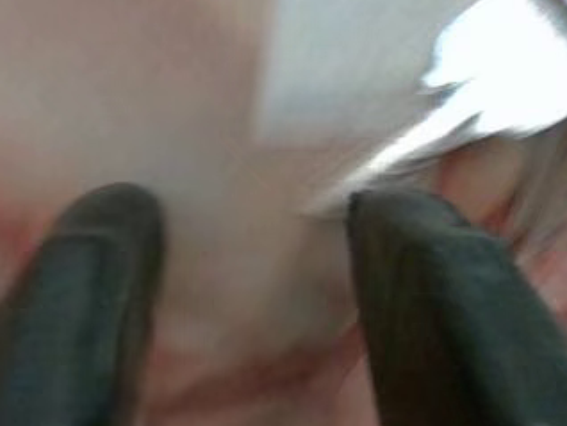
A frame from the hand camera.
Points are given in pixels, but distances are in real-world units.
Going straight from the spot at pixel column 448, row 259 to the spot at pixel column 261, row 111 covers 1.5 in.
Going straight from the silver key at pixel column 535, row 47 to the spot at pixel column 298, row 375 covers 2.6 in.
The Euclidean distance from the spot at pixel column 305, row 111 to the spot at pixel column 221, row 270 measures 1.1 in.
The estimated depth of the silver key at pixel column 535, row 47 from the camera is 4.1 in.
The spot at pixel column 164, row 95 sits 3.8 in from the camera.
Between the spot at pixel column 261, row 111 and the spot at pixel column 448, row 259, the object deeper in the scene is the spot at pixel column 261, row 111.
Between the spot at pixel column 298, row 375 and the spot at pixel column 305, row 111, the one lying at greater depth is the spot at pixel column 298, row 375.
